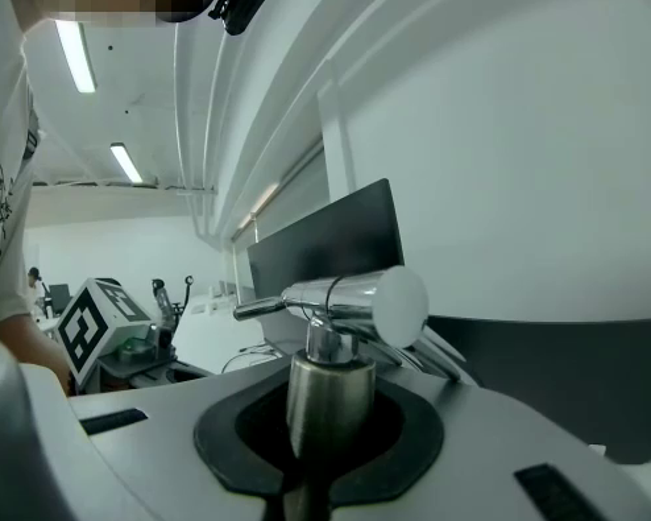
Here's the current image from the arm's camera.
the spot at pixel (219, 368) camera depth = 0.716 metres
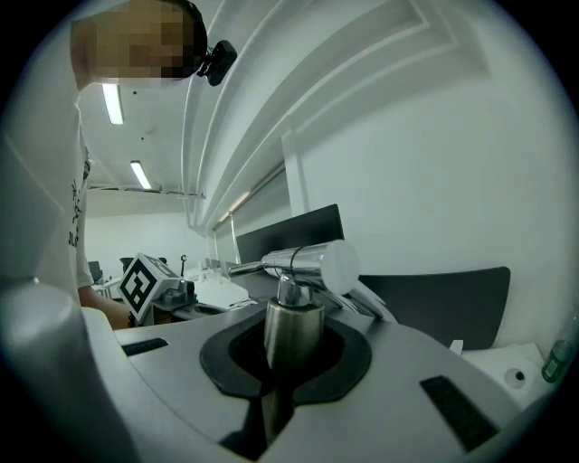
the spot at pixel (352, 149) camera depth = 0.448 metres
